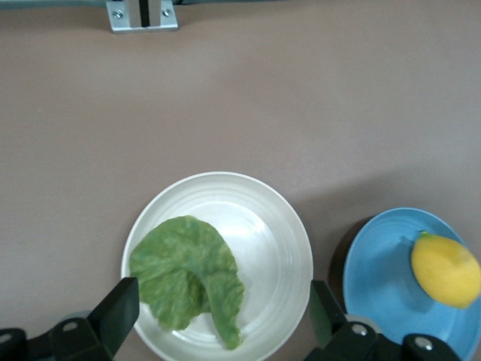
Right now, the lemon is 284 mm from the gripper tips.
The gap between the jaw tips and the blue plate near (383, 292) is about 268 mm.
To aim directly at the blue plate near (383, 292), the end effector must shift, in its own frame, down.
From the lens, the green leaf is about 290 mm away.
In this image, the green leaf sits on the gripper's left.
